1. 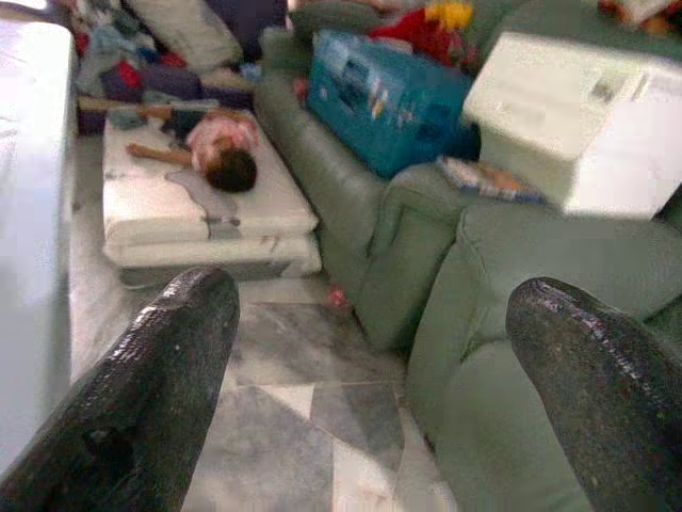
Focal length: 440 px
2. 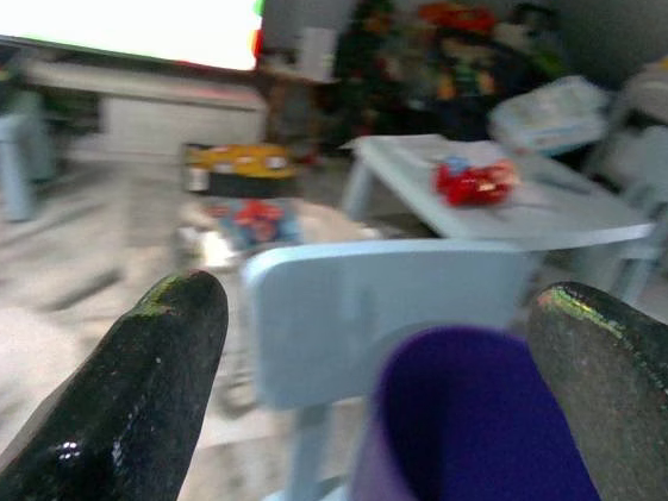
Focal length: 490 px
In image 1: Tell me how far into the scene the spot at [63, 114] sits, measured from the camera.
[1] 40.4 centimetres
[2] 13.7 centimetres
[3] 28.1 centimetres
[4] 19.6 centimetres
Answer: [1]
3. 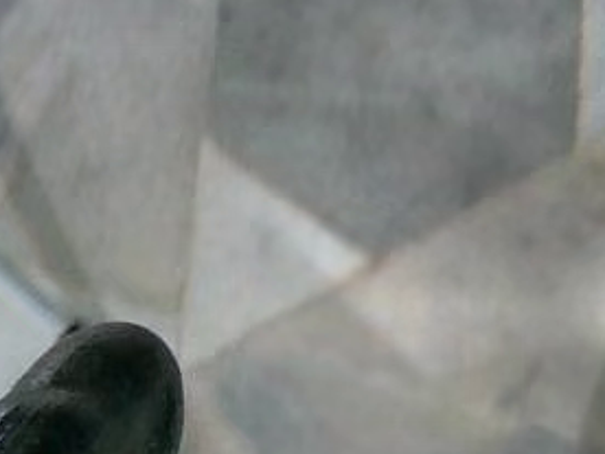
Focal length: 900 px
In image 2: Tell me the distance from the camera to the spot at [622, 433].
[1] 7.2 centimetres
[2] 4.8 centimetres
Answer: [1]
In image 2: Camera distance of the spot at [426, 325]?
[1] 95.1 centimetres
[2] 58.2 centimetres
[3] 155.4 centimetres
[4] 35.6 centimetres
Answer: [2]
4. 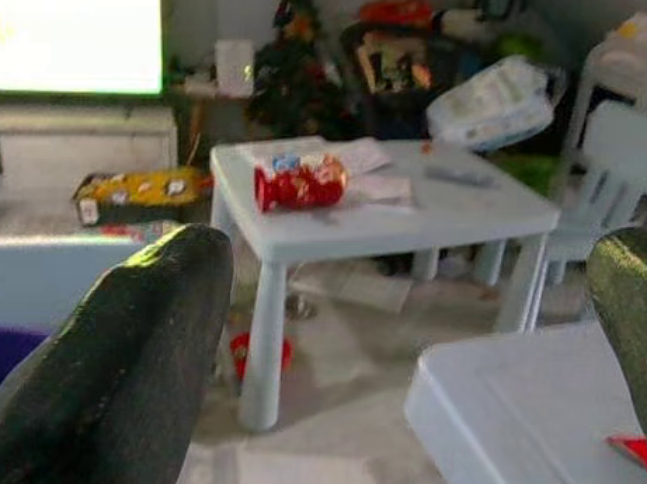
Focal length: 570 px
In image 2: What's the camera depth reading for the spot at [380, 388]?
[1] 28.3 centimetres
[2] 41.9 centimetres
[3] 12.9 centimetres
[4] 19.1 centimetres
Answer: [2]
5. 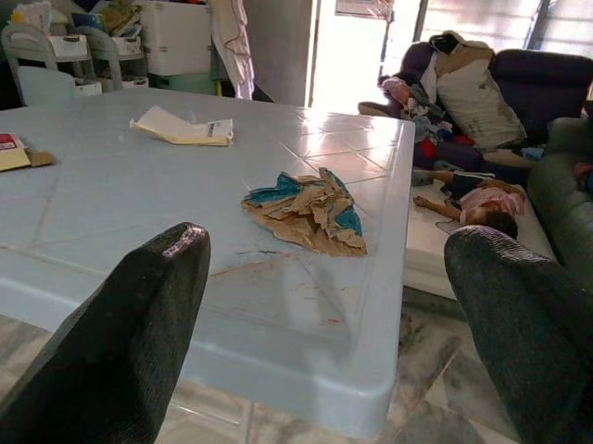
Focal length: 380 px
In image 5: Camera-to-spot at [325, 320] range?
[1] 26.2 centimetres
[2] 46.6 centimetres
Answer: [1]
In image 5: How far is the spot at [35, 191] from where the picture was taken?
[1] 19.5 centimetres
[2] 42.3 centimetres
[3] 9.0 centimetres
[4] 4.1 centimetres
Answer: [2]
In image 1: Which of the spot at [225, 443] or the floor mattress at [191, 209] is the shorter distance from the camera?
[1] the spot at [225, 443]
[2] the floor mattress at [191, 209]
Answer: [1]
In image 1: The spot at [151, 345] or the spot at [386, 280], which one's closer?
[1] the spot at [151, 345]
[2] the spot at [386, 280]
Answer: [1]
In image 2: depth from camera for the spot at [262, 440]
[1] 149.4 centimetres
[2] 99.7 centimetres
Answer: [2]
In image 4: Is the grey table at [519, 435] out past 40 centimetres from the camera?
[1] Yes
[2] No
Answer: [2]
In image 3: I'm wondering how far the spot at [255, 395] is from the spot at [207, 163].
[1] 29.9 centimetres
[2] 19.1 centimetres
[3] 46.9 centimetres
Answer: [2]
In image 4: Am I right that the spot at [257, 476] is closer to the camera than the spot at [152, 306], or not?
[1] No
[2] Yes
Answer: [1]
